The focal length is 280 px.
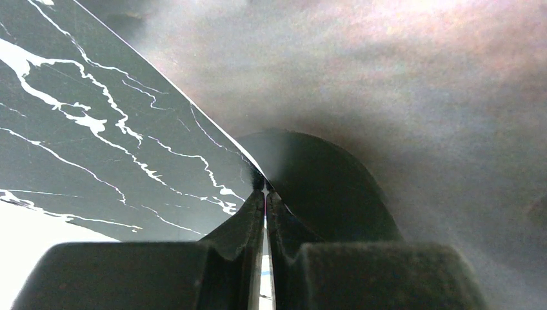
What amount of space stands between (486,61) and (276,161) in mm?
76

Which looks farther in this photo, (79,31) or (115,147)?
(115,147)

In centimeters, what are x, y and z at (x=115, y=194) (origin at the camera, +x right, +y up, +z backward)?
(-8.0, -1.9, -14.5)

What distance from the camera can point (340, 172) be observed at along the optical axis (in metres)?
0.119

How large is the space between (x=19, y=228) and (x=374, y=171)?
217 millimetres

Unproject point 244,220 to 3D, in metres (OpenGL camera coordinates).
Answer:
(-0.008, -0.021, -0.095)

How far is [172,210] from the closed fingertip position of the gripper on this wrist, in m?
0.056

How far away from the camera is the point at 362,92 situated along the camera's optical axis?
8.5 centimetres

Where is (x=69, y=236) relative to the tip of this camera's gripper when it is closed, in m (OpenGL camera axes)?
(-0.137, -0.037, -0.043)

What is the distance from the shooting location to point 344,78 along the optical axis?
81 millimetres

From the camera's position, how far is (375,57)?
0.245ft

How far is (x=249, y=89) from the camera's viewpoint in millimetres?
87

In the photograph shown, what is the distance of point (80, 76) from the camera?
0.269 ft

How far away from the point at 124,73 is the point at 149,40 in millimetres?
16

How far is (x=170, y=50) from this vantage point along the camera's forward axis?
76 mm

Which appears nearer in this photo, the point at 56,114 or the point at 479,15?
the point at 479,15

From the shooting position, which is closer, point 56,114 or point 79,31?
point 79,31

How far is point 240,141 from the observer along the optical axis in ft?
0.359

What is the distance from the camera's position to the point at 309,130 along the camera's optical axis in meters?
0.100

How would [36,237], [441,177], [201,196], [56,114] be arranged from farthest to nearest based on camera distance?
[36,237] > [201,196] > [441,177] > [56,114]

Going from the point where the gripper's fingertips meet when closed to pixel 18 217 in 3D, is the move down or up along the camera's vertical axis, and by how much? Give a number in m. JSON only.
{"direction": "down", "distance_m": 0.018}

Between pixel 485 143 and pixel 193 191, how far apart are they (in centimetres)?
12.7

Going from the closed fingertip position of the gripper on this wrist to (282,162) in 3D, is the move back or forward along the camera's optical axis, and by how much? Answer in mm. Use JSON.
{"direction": "back", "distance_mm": 31}

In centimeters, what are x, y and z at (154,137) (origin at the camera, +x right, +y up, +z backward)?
(-4.4, 0.8, -10.7)

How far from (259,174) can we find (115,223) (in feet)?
0.359

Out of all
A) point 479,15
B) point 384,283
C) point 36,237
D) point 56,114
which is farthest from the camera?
point 36,237

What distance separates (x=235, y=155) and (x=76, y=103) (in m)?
0.059
